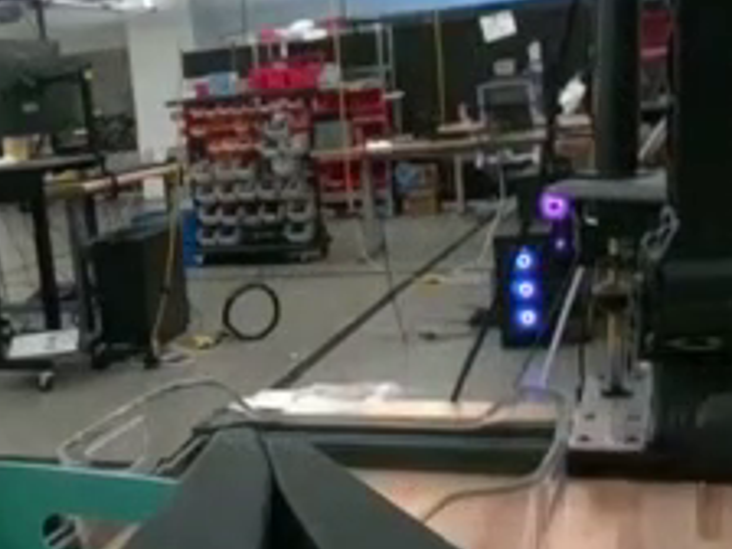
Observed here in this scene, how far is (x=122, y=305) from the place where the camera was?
3716mm

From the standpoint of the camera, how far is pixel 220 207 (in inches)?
190.69

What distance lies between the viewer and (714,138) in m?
0.669

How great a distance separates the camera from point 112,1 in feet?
16.800

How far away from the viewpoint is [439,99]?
16.622 ft

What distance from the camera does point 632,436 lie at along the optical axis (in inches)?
24.36

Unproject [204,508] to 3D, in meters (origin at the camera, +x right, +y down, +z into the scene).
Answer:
(-0.013, 0.019, 0.085)

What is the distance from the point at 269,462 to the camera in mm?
97

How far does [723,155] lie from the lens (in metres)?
0.672

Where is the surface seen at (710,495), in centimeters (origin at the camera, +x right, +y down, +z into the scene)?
(16.9, 11.2, 57.1)

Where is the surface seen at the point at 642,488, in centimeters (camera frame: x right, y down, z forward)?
(14.0, 11.2, 58.6)

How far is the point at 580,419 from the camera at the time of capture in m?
0.642
